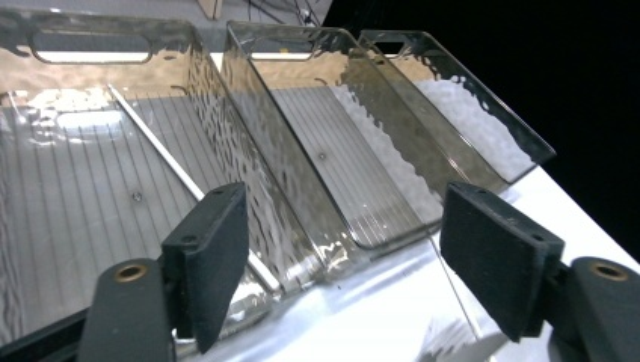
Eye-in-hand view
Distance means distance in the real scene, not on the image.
The straight-line distance between the spot at 433,245 and the spot at 479,131 is 23.0 centimetres.
The straight-line distance between the spot at 43,312 and the spot at 394,86 is 38.0 centimetres.
The straight-line distance between the spot at 193,79 and the spot at 68,145 is 12.1 centimetres.
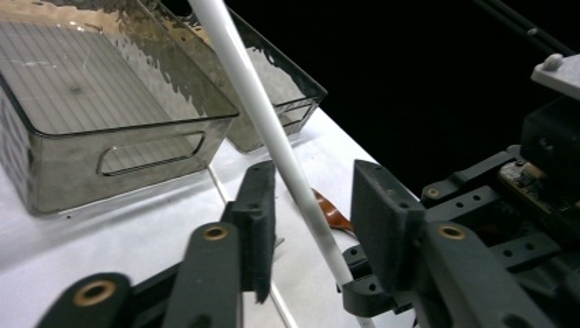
The straight-line distance between the spot at 181,215 and the spot at 37,159 is 11.3 centimetres.
The straight-line distance between the spot at 505,216 and the spot at 200,242 is 14.9 centimetres.
The straight-line distance between the spot at 457,204 and the spot at 179,155 is 21.2 centimetres.
